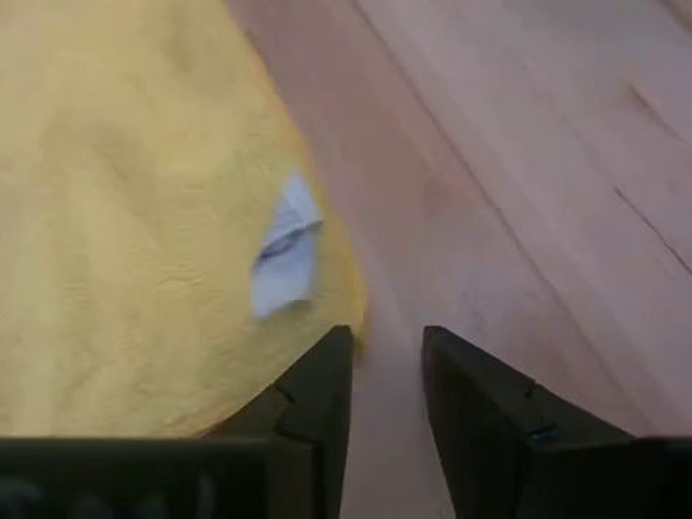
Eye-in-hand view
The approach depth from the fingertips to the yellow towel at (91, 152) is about 2.1in.
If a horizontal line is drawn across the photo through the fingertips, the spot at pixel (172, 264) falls above it.
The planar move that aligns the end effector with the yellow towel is 3.5in to the left and 1.4in up.
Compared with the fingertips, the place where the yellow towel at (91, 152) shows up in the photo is higher.
